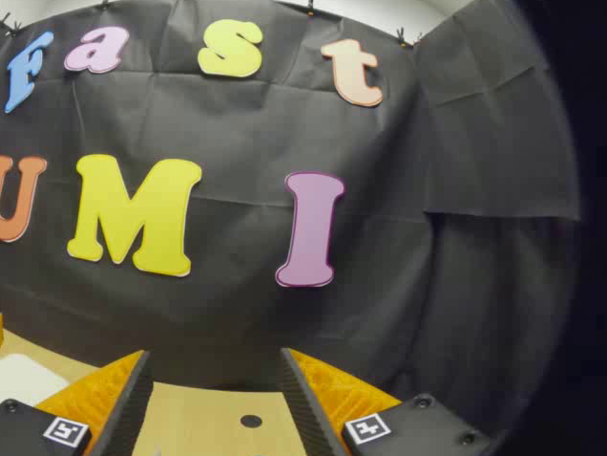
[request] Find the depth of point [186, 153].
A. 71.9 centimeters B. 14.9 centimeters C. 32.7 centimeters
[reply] A.
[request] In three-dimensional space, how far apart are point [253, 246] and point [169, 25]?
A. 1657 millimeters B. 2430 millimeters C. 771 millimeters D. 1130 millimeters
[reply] C.
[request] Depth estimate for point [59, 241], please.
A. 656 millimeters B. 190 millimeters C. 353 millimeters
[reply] A.
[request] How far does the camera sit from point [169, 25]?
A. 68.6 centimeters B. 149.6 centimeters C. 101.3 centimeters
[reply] A.
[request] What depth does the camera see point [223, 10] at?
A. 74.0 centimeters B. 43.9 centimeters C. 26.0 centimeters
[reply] A.
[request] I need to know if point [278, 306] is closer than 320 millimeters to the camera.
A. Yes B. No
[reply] B.
